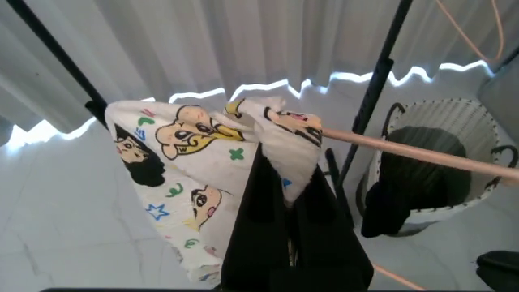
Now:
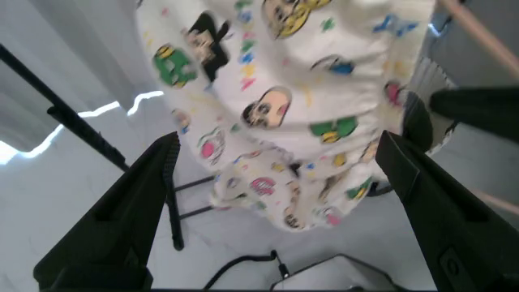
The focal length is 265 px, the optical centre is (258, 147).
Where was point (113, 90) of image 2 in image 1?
[152, 87]
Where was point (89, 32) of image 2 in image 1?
[138, 32]
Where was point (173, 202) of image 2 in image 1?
hidden
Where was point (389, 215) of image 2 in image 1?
[409, 260]
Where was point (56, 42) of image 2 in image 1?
[108, 37]
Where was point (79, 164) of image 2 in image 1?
[109, 152]
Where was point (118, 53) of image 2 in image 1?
[162, 54]
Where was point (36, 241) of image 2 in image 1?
[58, 219]
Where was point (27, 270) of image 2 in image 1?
[46, 245]
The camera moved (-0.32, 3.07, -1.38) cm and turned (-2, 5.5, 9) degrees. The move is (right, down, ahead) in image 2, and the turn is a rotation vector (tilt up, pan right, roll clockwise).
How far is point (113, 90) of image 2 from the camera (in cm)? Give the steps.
Match in image 1: (152, 87)
Lens distortion: small
Without the rotation = (152, 87) rotated by (2, -5.5, -9) degrees = (111, 95)
Disparity in y = 95 - 90 = 5 px, too small to triangulate
Depth by eye ≈ 139.2 cm
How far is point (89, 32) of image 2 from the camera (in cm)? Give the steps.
Match in image 1: (138, 32)
Lens distortion: small
Without the rotation = (138, 32) rotated by (2, -5.5, -9) degrees = (85, 38)
Disparity in y = 38 - 32 = 6 px, too small to triangulate
Depth by eye ≈ 113.9 cm
